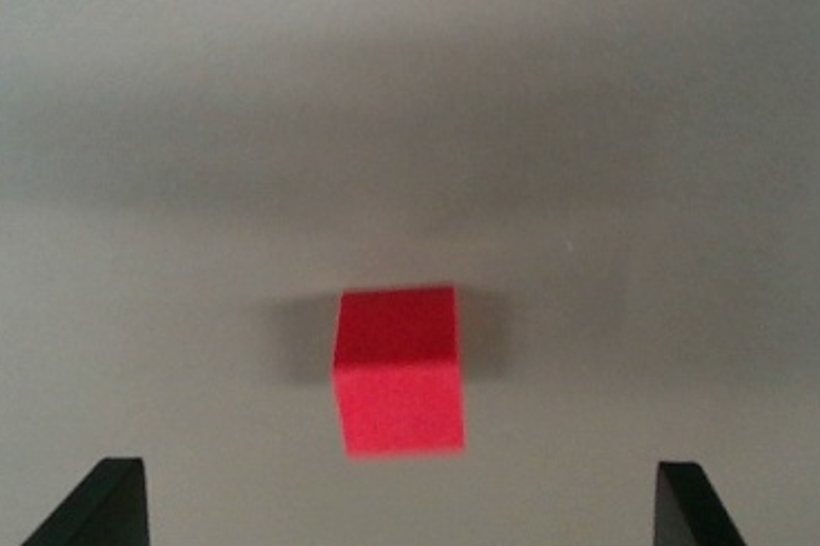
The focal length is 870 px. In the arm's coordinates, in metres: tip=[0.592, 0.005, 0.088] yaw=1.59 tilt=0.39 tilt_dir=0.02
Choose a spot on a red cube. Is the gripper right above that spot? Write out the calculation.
Red cube: pixel (399, 368)
Spot straight below the gripper: (418, 250)
Error right in the picture ≈ -0.005 m
Error up in the picture ≈ -0.016 m
Picture right, in the arm's axes = (cos(yaw), sin(yaw)) = (cos(1.59), sin(1.59)) = (-0.019, 1.000)
Picture up, in the arm's axes = (-sin(yaw), cos(yaw)) = (-1.000, -0.019)
Move = error right × picture right + error up × picture up = -0.005 × (-0.019, 1.000) + (-0.016) × (-1.000, -0.019) = (0.016, -0.005) m
Target = tip + move = (0.592, 0.005) + (0.016, -0.005) = (0.608, 0.000) m
Distance to move = √(0.016² + (-0.005)²) = 0.017 m
Lined up (within 0.02 m)? 0.017 < 0.02, so yes
